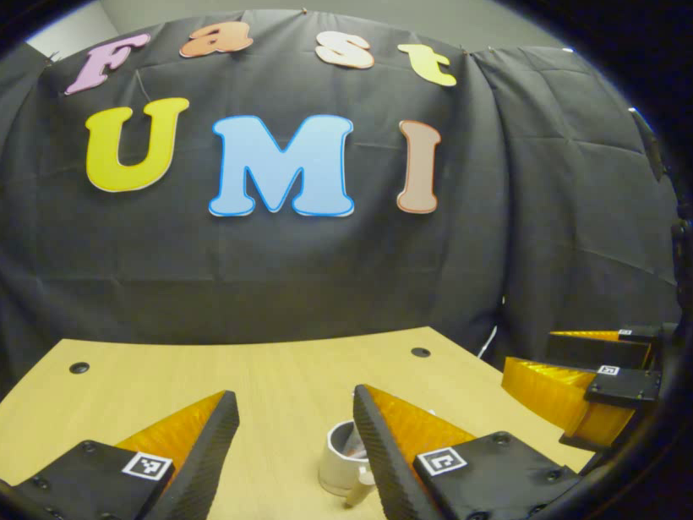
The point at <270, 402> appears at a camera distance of 432 mm.
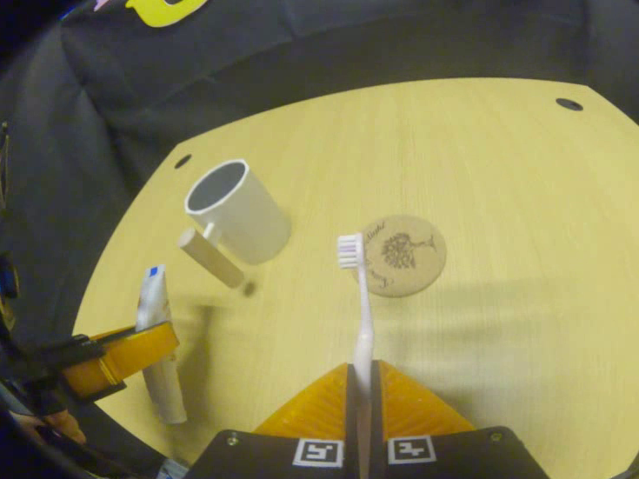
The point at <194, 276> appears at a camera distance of 337 mm.
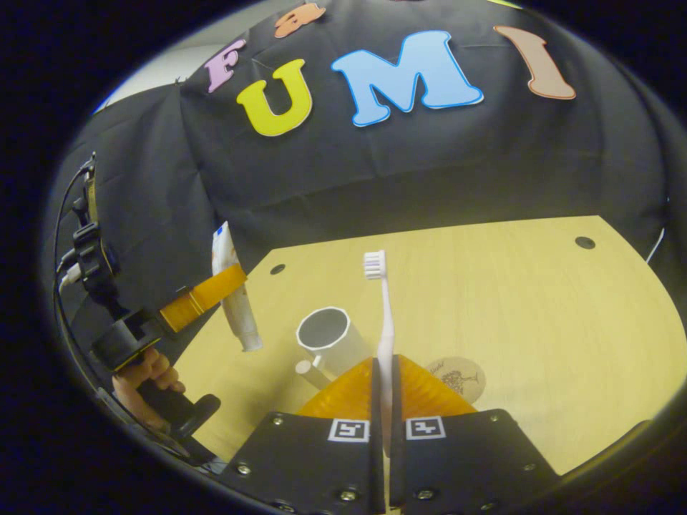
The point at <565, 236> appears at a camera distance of 355 mm.
